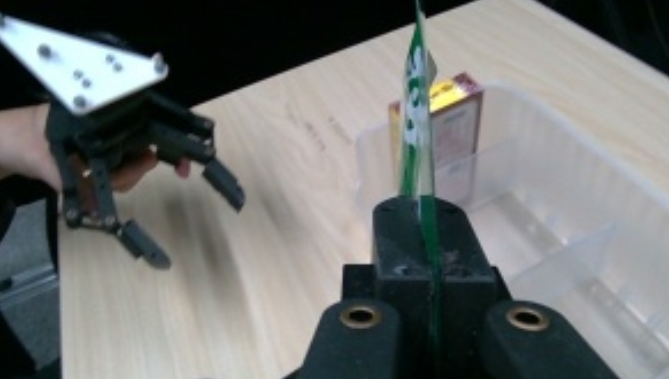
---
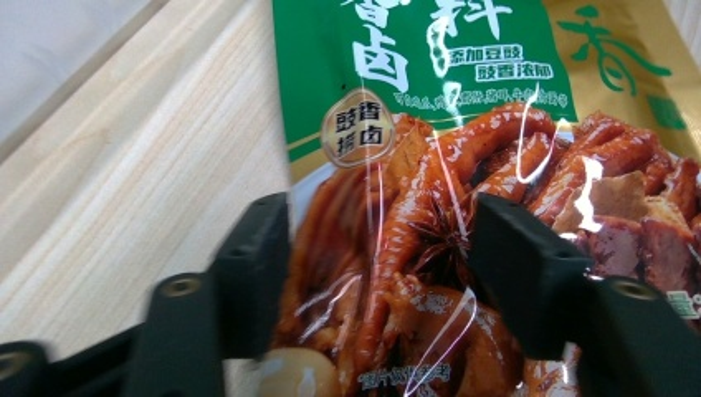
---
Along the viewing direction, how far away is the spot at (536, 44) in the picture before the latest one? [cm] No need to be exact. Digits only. 56
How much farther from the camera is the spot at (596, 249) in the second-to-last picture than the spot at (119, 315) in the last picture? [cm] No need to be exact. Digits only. 22
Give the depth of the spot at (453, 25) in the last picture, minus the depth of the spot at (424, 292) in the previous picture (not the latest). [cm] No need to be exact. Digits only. 4
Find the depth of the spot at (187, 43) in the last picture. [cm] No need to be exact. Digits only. 14
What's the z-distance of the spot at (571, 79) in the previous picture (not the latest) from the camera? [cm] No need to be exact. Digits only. 51
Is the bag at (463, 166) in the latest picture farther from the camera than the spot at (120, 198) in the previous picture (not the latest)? No
